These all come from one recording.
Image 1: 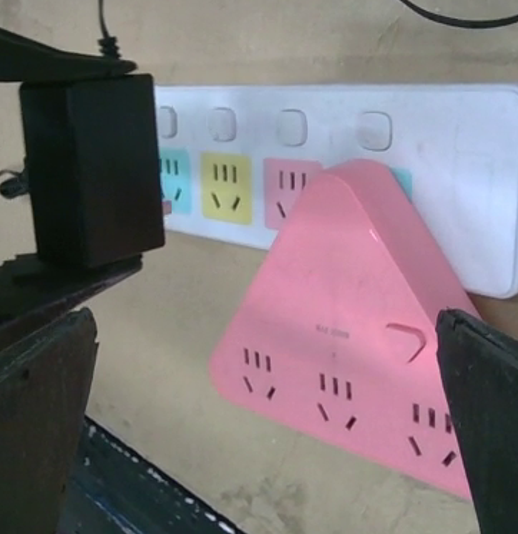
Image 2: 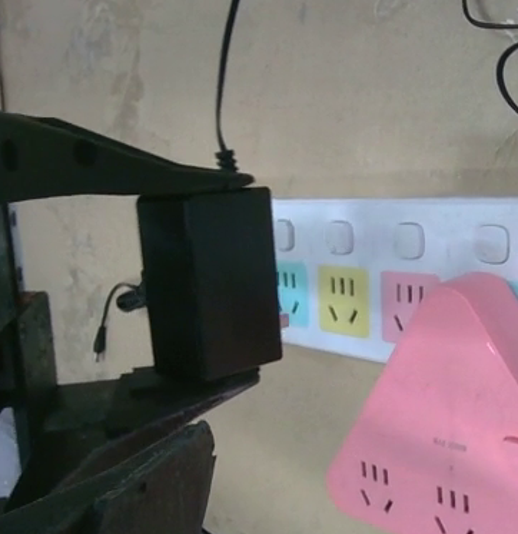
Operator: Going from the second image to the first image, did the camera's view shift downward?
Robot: yes
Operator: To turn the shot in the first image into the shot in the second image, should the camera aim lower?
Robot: no
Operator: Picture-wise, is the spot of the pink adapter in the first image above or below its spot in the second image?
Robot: above
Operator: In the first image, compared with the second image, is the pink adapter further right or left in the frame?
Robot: left
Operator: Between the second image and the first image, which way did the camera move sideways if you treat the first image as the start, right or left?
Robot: left
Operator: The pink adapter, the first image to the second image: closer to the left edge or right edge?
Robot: right edge
